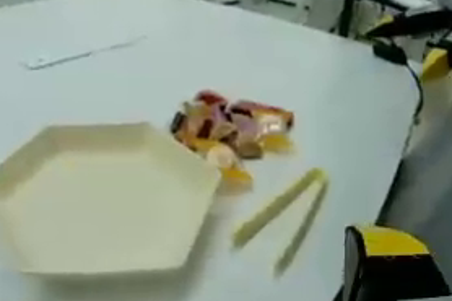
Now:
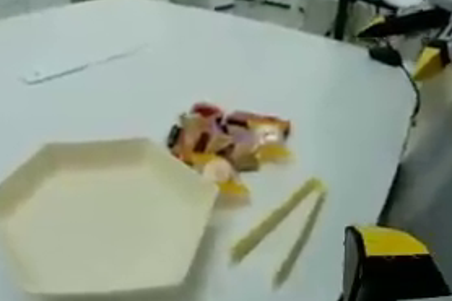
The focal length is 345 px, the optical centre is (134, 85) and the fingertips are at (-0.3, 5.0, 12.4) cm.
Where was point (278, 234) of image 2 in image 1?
[281, 221]
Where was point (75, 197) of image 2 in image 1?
[76, 179]
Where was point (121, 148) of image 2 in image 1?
[122, 133]
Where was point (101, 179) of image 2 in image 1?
[102, 162]
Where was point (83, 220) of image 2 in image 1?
[83, 202]
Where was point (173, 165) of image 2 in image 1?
[175, 150]
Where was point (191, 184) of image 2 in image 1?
[193, 170]
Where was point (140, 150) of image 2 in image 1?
[142, 135]
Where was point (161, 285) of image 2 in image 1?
[160, 268]
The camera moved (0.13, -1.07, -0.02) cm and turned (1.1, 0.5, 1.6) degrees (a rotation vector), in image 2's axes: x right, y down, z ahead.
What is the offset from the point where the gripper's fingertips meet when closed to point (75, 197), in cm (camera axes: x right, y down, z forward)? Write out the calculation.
Match in image 1: (76, 179)
Lens distortion: small
Without the rotation = (76, 179) rotated by (-1.1, -0.5, -1.6) degrees = (75, 188)
Parallax in y = 188 - 197 = -9 px, too small to triangulate
Depth ~ 33.6 cm
Right of the camera ~ -6.0 cm
Down from the camera ~ 11.5 cm
From the fingertips = (right, down, depth) - fingertips = (-6.0, 11.5, 33.6) - (-0.3, 5.0, 12.4) = (-5.7, 6.5, 21.2) cm
Is that point where the fingertips would close? no
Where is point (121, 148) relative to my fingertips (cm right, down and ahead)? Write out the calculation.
Match in image 1: (122, 133)
Lens distortion: small
Without the rotation = (122, 133) rotated by (-1.1, -0.5, -1.6) degrees = (120, 140)
Parallax in y = 140 - 148 = -8 px, too small to triangulate
Depth ~ 38.5 cm
Right of the camera ~ -1.5 cm
Down from the camera ~ 7.2 cm
From the fingertips = (right, down, depth) - fingertips = (-1.5, 7.2, 38.5) - (-0.3, 5.0, 12.4) = (-1.2, 2.2, 26.1) cm
Is that point where the fingertips would close? no
